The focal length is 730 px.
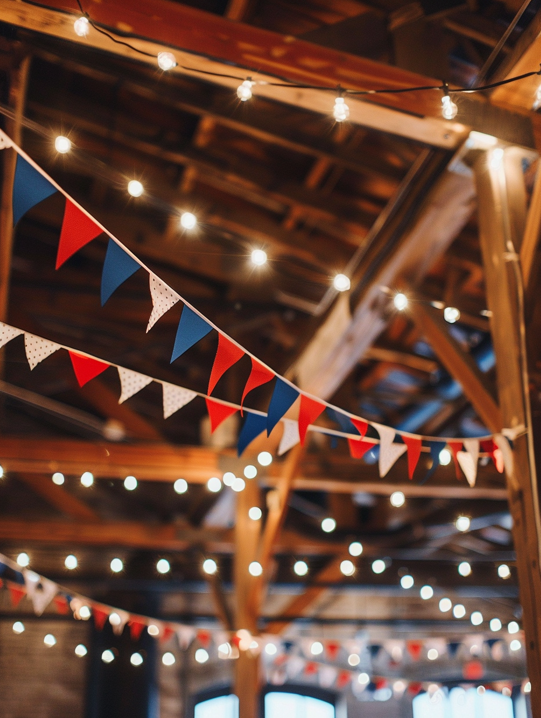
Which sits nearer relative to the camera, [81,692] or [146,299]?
[146,299]

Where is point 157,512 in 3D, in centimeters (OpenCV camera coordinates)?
(-129, 175, 834)

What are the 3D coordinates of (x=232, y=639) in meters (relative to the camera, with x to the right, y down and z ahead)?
(-0.29, 2.15, 5.61)

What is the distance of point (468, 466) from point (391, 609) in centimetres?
614

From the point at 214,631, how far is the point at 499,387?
413 cm

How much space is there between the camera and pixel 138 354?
18.4 feet

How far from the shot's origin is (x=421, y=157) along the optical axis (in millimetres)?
3299

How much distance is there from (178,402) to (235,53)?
1.40m

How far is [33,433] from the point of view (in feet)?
27.5

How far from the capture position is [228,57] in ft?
8.90

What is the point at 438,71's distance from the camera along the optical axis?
10.8ft

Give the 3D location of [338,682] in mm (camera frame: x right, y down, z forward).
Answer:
(705, 3332, 7523)

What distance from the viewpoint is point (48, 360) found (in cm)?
630

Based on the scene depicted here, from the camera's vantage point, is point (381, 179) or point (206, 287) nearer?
point (381, 179)

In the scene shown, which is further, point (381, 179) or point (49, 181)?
point (381, 179)

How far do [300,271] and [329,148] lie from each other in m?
1.31

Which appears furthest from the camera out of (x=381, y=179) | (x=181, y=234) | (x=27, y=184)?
(x=181, y=234)

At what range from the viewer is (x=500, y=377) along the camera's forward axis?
281 cm

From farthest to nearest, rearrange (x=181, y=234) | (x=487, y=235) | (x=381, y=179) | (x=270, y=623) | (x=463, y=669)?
(x=463, y=669) > (x=270, y=623) > (x=181, y=234) > (x=381, y=179) > (x=487, y=235)

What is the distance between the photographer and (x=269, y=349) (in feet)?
21.5

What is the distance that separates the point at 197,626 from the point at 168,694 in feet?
2.47

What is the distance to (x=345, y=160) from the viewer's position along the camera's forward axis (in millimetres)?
4156

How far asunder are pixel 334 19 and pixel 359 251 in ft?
3.83
